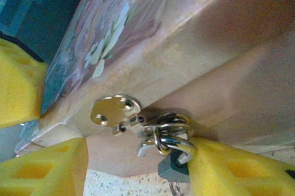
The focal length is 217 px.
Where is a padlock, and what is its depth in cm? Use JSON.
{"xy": [170, 168], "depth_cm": 8.6}
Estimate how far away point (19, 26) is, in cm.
62.8
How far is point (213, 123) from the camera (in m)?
0.08
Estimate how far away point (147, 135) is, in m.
0.08
